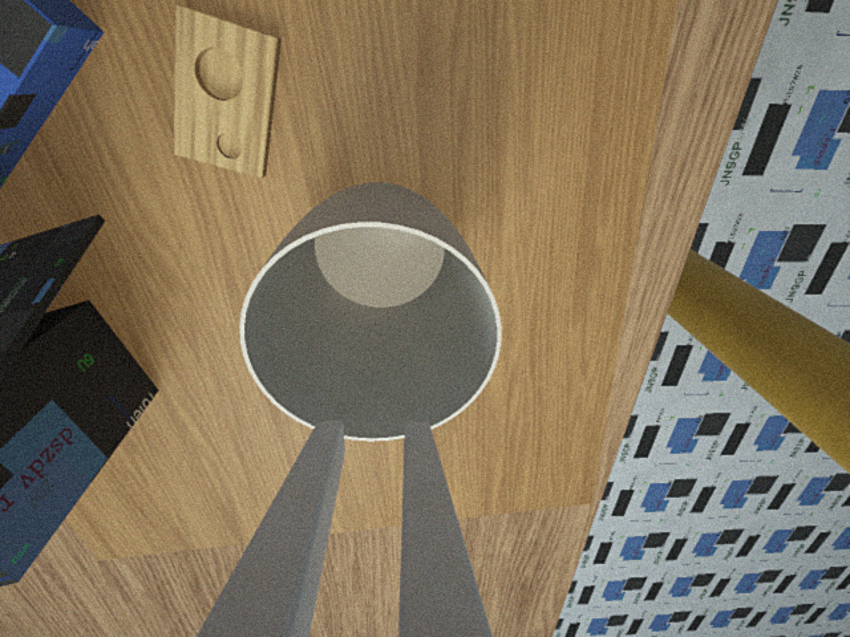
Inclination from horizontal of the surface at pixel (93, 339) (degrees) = 90
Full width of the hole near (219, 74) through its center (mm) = 21
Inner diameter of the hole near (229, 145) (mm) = 12
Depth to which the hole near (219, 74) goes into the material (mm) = 6
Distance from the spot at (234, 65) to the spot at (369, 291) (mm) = 128
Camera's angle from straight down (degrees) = 30
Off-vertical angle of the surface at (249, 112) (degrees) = 90
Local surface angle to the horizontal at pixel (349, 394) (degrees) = 88
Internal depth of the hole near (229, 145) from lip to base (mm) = 3
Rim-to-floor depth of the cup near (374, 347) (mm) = 99
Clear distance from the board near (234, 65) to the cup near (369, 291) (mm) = 31
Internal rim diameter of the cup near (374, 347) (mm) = 91
